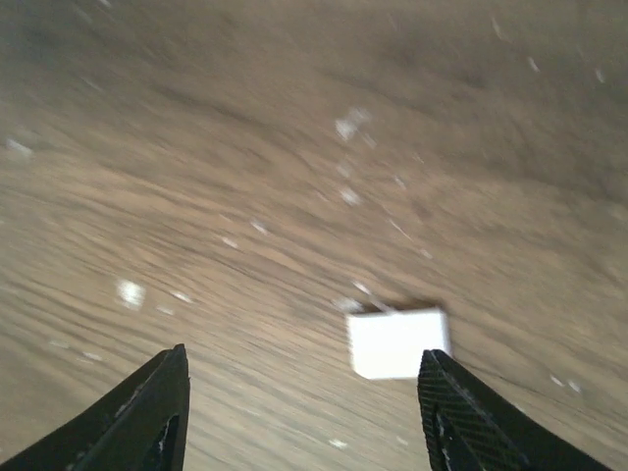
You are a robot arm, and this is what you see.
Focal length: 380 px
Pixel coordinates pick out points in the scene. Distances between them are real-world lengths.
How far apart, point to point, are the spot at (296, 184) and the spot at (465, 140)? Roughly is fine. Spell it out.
Four inches
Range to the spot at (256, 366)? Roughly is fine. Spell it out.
Ten inches
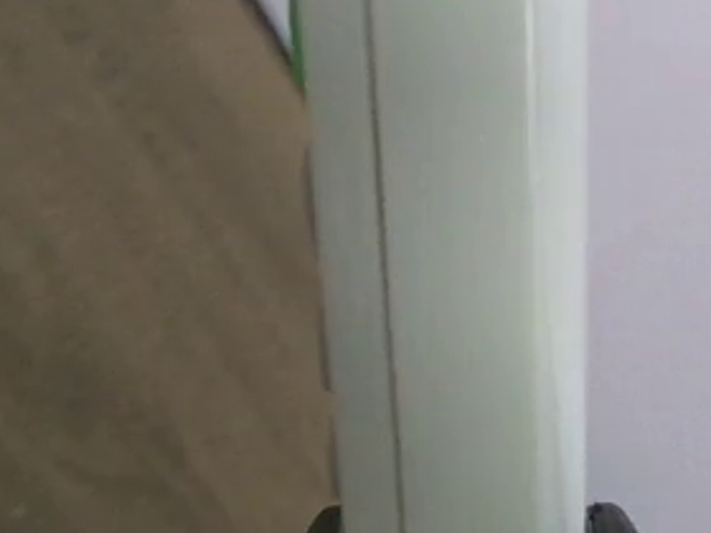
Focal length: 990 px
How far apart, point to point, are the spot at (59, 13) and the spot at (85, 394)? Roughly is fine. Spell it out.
Five inches
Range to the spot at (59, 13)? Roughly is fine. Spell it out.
Thirteen inches
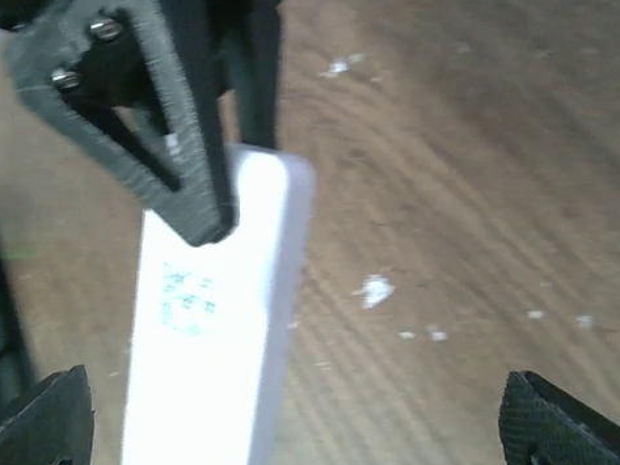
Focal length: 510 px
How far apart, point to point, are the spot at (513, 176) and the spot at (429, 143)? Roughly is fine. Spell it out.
Two inches
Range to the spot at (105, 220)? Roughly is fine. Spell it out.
Sixteen inches
